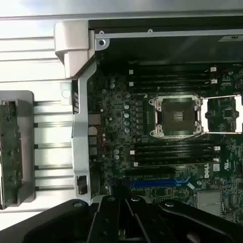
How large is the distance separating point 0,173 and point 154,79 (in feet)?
0.950

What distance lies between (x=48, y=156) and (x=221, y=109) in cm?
33.0

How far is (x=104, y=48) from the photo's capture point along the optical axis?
0.205m

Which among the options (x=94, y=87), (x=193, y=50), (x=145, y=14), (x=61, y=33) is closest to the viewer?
(x=61, y=33)

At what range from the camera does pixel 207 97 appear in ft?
1.204

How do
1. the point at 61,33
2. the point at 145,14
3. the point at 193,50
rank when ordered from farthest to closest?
the point at 145,14
the point at 193,50
the point at 61,33

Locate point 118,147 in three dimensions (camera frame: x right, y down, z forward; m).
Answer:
(-0.006, 0.047, 0.356)

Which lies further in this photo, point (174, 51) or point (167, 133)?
point (167, 133)

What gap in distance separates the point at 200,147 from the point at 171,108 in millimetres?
88

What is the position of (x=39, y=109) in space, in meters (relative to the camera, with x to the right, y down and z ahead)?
(-0.153, -0.022, 0.364)

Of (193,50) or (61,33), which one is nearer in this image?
(61,33)

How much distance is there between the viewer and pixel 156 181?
0.360 m

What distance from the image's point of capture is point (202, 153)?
14.44 inches

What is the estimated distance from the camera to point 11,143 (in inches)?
11.91

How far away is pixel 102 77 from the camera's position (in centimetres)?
35.3

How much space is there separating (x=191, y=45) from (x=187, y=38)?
0.108 feet

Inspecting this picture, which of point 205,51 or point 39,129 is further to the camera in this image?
point 39,129

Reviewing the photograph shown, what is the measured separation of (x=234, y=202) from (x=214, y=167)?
74 mm

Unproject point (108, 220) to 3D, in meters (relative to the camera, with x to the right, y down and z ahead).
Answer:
(-0.006, 0.042, 0.084)

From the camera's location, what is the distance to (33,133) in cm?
36.1

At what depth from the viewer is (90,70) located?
0.709 feet

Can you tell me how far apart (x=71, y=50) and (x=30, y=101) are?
0.198 metres

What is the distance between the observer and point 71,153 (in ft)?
1.205
